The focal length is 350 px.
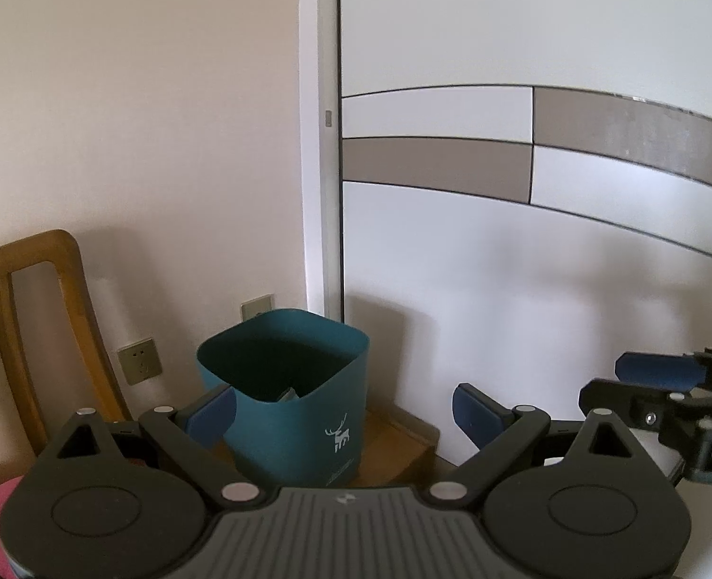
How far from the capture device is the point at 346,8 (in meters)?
0.60

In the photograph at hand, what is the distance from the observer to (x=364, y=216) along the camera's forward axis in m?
0.76

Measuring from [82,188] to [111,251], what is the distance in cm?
13.4

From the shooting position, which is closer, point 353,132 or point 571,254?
point 571,254

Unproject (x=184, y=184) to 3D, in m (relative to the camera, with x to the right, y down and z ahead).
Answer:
(-0.329, -0.206, 0.598)

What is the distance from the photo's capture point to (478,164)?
21.12 inches

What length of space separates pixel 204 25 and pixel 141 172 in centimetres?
32.6

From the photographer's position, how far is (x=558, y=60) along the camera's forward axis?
1.225 feet

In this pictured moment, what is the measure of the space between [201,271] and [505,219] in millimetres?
588

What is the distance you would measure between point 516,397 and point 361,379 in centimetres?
31.9

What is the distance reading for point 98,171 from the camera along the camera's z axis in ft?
1.55

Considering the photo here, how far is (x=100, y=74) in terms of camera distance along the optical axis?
40.5 centimetres

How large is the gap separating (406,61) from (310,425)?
648 millimetres

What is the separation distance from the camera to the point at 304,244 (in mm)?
836

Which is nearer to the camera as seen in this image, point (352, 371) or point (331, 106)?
point (352, 371)

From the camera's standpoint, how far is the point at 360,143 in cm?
70.4

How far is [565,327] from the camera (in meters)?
0.50

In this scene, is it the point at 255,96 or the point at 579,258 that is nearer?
the point at 579,258

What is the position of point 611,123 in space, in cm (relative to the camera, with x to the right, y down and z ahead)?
(35.9, -23.9, 35.4)

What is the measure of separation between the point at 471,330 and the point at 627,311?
12.01 inches

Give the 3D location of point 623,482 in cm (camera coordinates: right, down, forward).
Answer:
(5.6, 3.9, 4.8)
